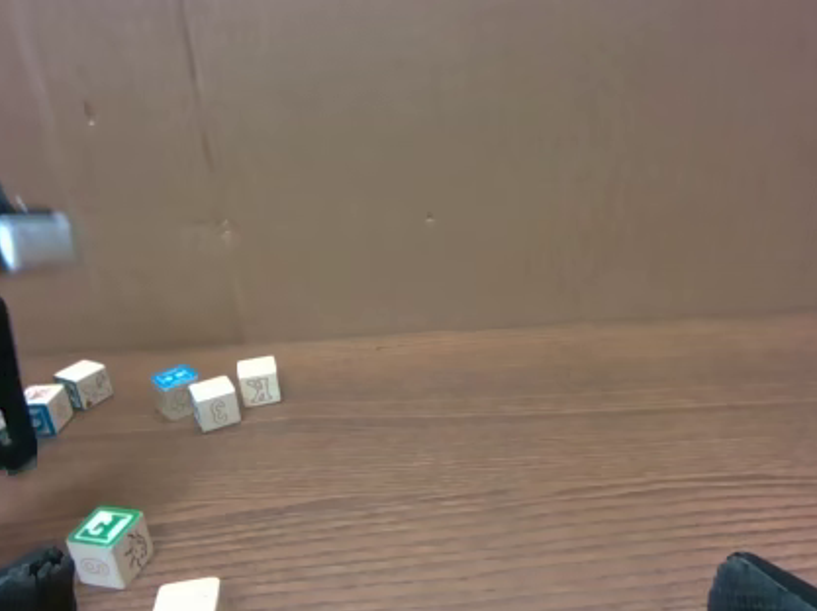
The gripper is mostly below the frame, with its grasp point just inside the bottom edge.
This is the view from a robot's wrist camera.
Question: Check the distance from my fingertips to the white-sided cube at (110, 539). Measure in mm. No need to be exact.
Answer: 301 mm

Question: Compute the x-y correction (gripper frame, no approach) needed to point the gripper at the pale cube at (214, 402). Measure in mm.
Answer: left: 149 mm; down: 165 mm

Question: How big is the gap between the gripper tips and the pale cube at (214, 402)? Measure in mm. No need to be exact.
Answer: 414 mm

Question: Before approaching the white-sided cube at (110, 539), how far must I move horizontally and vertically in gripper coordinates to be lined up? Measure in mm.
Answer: left: 161 mm; down: 163 mm

